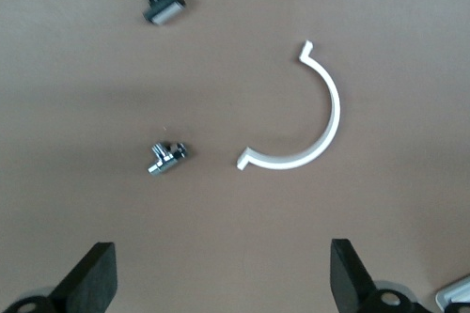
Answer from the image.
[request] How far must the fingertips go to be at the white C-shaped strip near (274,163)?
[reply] 35.1 centimeters
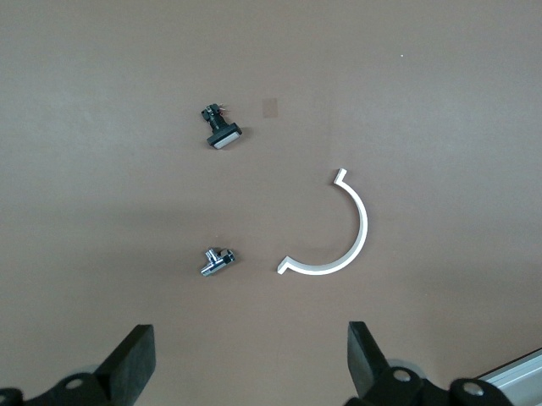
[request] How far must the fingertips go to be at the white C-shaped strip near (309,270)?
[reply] 38.2 centimeters
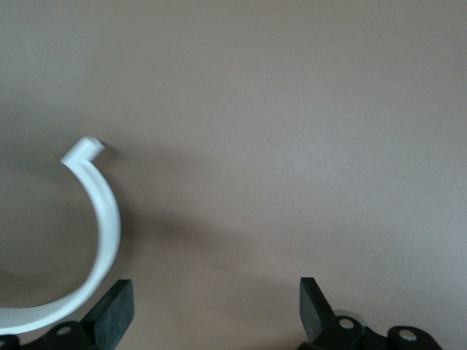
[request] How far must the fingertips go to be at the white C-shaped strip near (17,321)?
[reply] 18.9 centimeters
